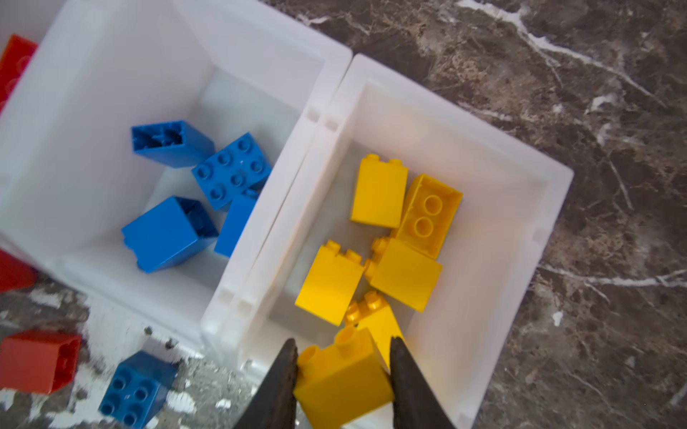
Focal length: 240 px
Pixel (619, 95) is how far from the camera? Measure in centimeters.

20.4

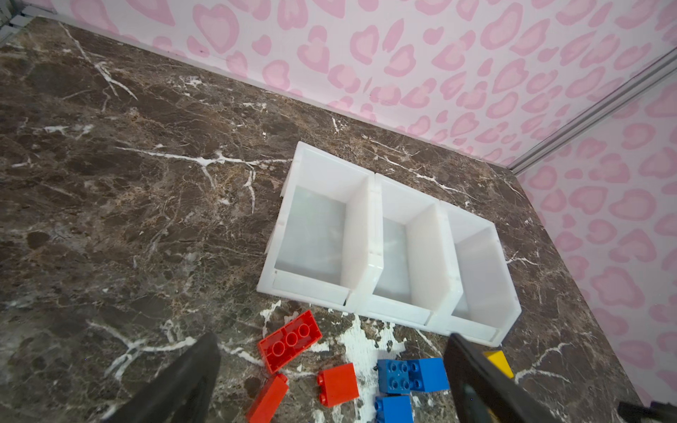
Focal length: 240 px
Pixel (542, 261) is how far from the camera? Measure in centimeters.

57.2

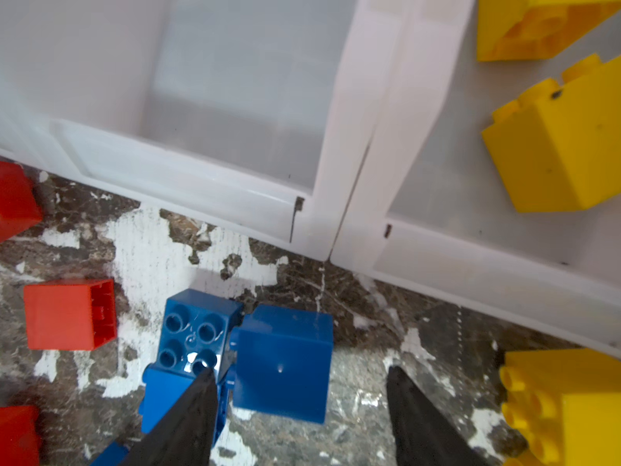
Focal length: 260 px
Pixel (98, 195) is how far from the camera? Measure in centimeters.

14.0

